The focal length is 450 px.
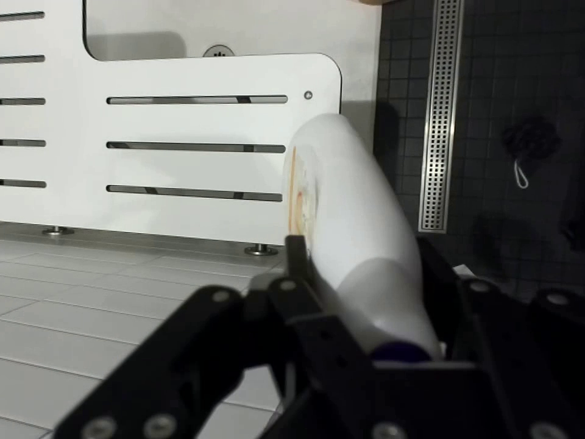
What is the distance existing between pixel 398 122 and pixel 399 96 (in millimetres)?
72

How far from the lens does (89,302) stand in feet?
1.966

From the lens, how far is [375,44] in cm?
123.9

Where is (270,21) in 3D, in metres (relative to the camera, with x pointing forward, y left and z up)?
(1.307, 0.065, 0.582)

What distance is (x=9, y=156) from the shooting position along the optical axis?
973 mm

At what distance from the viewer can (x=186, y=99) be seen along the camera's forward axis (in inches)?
33.32

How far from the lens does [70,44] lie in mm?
905

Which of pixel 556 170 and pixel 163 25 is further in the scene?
pixel 163 25

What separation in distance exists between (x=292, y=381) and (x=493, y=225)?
48.88 inches

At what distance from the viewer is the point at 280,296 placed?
121 mm

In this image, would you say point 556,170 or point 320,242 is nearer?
point 320,242

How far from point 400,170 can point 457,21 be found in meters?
0.408

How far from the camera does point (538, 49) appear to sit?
1140 mm

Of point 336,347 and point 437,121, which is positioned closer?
point 336,347

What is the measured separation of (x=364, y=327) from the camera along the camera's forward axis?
0.402 feet

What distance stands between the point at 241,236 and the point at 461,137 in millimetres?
705

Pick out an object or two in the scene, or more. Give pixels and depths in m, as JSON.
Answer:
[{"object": "drain grate", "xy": [439, 116], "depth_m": 1.220}]

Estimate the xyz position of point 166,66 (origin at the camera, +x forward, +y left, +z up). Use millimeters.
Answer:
(847, 242, 292)
